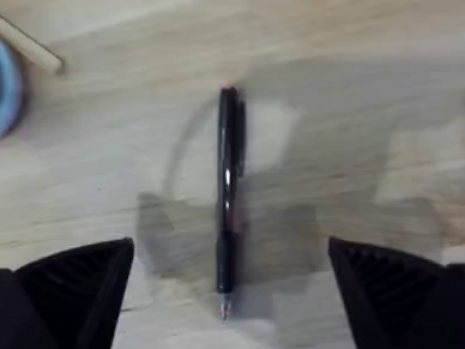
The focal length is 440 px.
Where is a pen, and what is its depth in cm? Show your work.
Position in the image: (231, 138)
Endpoints: (228, 317), (232, 88)
Size in the image = sqrt((232 - 228)^2 + (317 - 88)^2) = 229 px
True size: about 14.4 cm
Distance from the camera = focal length * true size / size in the image = 440 * 14.4 / 229 = 27.7 cm
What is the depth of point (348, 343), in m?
0.277
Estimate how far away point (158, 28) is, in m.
0.278
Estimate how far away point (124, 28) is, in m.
0.280
